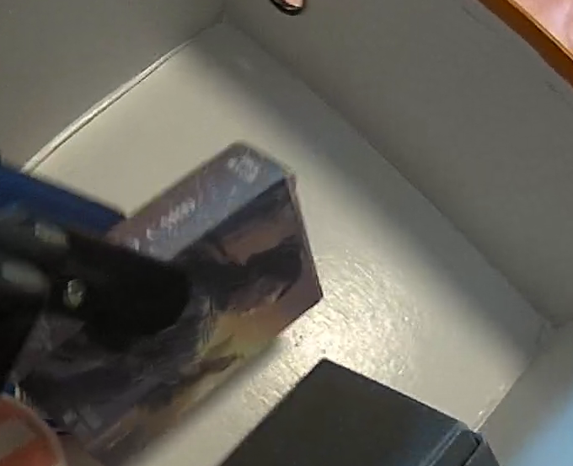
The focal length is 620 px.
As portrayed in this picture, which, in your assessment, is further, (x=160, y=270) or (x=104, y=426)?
(x=104, y=426)

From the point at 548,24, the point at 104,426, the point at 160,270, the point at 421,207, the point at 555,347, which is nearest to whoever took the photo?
the point at 160,270

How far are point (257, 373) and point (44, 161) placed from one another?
0.127m

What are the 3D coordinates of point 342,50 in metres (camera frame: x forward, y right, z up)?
(0.243, 0.020, 0.073)

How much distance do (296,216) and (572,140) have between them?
3.49 inches

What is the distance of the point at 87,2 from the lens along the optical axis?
208mm

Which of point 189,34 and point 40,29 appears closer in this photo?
point 40,29

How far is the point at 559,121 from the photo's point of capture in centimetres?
18.1

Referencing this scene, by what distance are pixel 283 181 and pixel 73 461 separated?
127mm

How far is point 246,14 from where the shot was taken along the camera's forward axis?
0.272 metres

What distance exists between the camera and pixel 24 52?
20.3cm

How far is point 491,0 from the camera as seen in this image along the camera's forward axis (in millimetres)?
171

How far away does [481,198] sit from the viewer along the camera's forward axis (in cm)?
23.7

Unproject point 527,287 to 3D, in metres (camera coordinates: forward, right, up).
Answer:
(0.248, 0.099, -0.021)

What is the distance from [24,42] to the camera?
198 millimetres

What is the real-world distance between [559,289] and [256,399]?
126 mm

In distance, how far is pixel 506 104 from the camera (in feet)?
0.640
